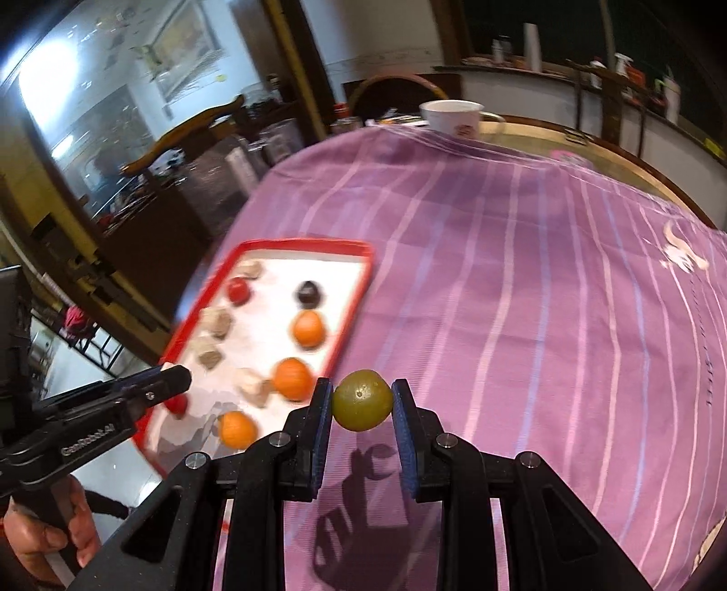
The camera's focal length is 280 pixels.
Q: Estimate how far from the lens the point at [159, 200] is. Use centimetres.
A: 82.9
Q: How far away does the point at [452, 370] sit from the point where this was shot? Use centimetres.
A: 21.1
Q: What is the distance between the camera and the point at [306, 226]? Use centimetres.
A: 35.2
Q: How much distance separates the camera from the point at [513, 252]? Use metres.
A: 0.262
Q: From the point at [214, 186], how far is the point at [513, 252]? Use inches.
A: 28.0
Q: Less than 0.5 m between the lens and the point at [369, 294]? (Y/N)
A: Y.
